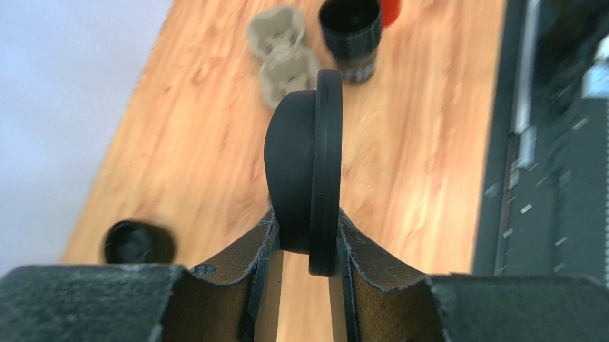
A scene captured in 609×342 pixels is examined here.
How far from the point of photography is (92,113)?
599 millimetres

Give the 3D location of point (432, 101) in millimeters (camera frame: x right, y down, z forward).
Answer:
(206, -120, 512)

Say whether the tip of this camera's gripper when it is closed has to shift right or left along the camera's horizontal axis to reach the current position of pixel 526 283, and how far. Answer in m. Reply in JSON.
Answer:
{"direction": "right", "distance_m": 0.024}

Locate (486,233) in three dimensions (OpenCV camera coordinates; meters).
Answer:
(0.254, 0.085, 0.437)

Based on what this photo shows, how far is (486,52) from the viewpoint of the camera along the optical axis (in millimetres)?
515

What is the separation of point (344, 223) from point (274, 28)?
0.563 m

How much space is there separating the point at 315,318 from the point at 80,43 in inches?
24.72

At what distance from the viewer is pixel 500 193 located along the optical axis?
17.63 inches

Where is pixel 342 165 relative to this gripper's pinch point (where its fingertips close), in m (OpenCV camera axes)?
(0.056, -0.034, 0.365)

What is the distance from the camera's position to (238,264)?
77 millimetres

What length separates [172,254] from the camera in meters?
0.521

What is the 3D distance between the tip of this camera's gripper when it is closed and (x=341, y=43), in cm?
35.3

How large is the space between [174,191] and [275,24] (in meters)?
0.367

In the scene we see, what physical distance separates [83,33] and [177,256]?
0.441 meters

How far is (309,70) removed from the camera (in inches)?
20.52

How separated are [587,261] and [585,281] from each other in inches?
19.61

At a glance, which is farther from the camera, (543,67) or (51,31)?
(51,31)

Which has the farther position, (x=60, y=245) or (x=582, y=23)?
(x=60, y=245)

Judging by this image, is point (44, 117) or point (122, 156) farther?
point (122, 156)

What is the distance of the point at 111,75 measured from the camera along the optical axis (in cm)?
62.1

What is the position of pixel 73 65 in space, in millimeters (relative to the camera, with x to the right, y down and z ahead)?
(-424, -197, 552)

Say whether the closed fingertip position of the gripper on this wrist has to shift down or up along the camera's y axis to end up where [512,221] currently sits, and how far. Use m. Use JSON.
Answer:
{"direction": "down", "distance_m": 0.048}

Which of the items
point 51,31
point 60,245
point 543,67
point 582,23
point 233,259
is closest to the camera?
point 233,259

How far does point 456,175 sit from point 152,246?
0.476 meters

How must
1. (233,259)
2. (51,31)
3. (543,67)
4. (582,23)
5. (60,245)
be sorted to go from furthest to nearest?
(60,245) > (51,31) > (543,67) > (582,23) > (233,259)

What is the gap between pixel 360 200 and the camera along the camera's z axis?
0.490 m

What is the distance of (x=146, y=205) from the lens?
1.903 feet
